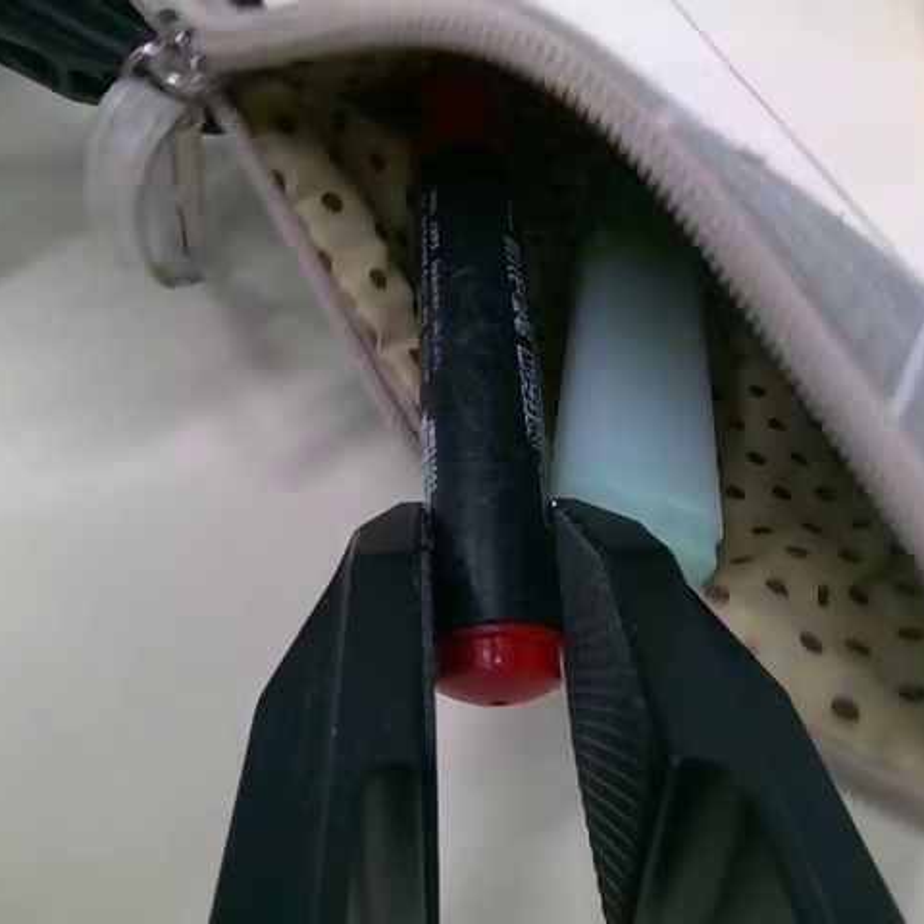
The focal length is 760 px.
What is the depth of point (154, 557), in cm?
13.7
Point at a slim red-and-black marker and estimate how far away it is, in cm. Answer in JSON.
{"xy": [482, 462], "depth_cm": 9.9}
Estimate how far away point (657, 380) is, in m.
0.127
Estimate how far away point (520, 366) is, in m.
0.109
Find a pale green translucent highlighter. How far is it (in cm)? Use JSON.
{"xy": [632, 424], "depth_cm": 12.3}
